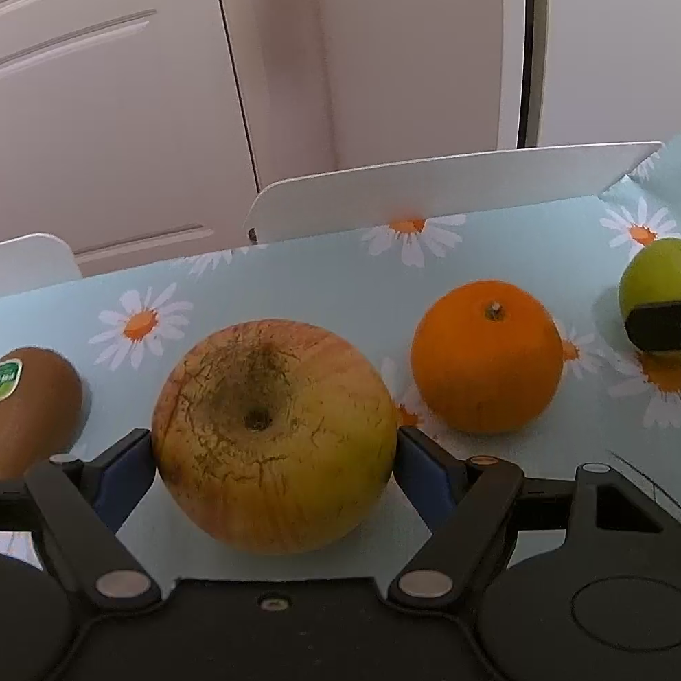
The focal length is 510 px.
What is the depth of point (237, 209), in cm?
126.2
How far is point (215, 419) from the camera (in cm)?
13.0
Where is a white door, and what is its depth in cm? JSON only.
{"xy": [62, 52], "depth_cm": 92.4}
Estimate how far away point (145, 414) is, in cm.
21.1
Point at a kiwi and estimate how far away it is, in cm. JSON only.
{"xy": [24, 412], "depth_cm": 18.1}
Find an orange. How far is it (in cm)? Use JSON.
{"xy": [487, 358], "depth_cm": 16.0}
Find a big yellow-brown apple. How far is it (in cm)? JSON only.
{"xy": [274, 436], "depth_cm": 12.4}
